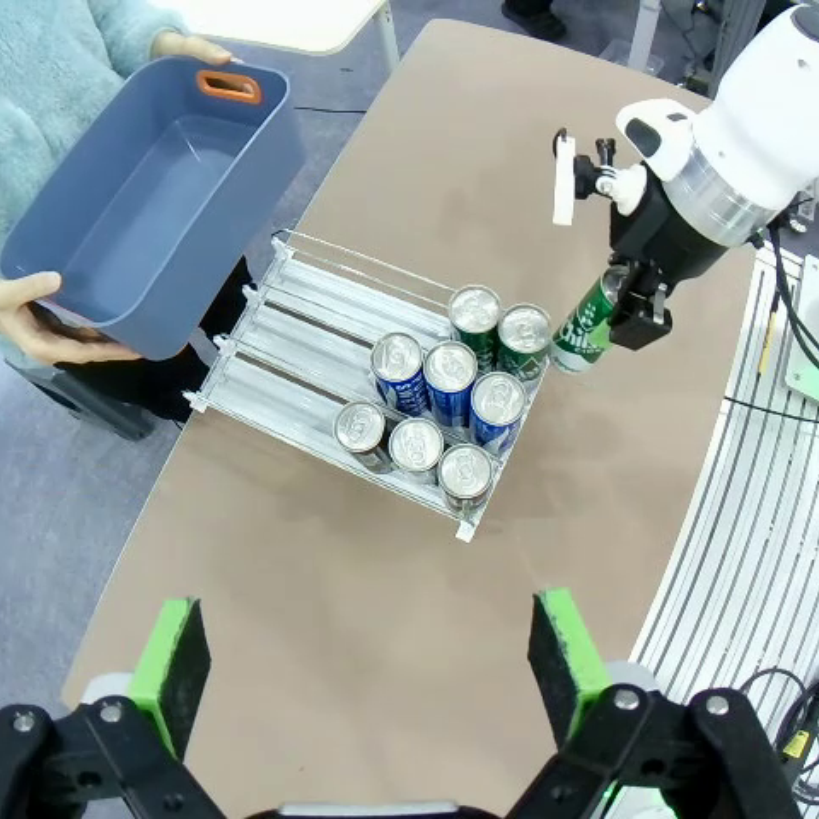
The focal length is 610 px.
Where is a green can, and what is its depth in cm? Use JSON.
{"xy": [475, 306], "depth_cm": 58.7}
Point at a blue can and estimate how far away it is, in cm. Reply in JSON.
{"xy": [453, 362], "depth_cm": 57.3}
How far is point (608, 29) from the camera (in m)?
1.912
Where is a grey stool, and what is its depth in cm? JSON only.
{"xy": [137, 427], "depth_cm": 167.3}
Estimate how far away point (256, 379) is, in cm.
74.9
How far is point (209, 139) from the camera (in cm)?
60.0
